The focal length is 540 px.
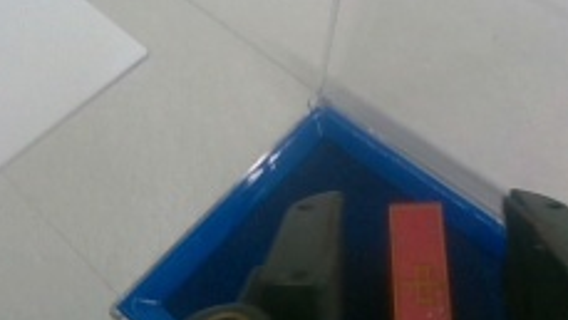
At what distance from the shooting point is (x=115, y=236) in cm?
17.7

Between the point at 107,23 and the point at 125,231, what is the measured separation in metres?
0.089

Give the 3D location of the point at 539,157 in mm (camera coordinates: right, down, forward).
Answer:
(82, -1, 163)

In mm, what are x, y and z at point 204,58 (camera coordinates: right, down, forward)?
(-28, -36, 207)

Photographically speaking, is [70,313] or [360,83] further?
[360,83]

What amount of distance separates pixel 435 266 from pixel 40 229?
0.452ft

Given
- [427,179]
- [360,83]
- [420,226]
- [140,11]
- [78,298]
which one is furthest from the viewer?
[140,11]

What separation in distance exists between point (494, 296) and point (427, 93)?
7.9cm

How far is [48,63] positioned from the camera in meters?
0.218

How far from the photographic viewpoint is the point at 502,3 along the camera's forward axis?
0.644 feet

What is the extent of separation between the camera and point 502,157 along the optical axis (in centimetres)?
16.5

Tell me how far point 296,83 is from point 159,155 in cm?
5.2

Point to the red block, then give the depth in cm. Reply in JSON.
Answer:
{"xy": [422, 293], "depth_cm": 8.8}

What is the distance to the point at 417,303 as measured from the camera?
8.8 cm

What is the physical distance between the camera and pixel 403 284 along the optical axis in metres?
0.090

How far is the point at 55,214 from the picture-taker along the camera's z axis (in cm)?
18.5

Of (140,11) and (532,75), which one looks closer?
(532,75)

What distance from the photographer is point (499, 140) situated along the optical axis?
0.168 meters
